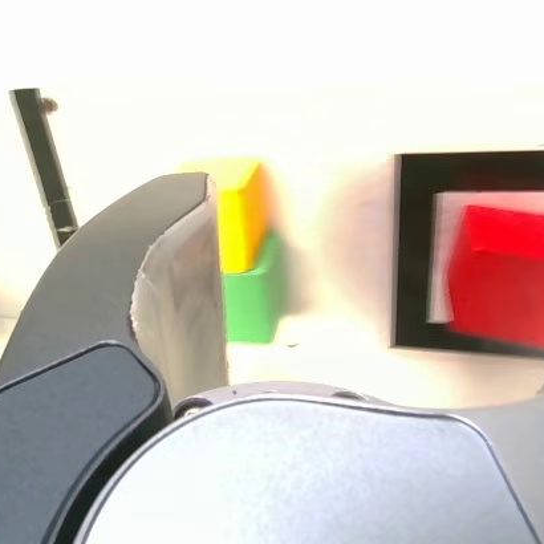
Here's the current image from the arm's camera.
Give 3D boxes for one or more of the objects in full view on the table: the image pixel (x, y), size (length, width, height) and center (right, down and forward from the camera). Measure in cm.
green block: [255, 300], [4.7, 2.4, 3.8], [-0.7, 0.5, 25.5] cm

